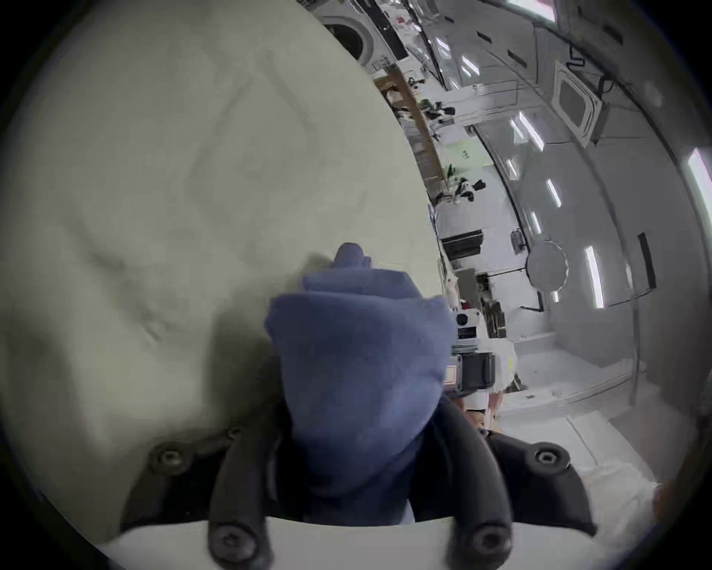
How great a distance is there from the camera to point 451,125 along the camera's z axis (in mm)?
4883

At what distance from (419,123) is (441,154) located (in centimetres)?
395.7

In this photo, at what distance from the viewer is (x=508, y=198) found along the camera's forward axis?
14.934ft

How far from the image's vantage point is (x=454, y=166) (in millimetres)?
4181

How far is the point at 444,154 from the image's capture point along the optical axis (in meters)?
4.320

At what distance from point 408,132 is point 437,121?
2.757ft

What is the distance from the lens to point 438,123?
3166 mm

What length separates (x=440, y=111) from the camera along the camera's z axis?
2988mm

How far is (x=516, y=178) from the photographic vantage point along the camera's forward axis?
436.8 cm

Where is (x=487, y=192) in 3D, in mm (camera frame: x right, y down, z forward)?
(3106, -2211, 4059)

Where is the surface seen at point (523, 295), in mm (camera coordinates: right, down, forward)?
(4439, 257, 4481)

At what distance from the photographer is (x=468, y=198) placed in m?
3.537

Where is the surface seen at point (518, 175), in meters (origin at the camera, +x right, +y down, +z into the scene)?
(4.646, -3.158, 4.334)

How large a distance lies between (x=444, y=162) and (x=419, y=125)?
12.395 feet

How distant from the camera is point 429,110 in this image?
3.121 metres
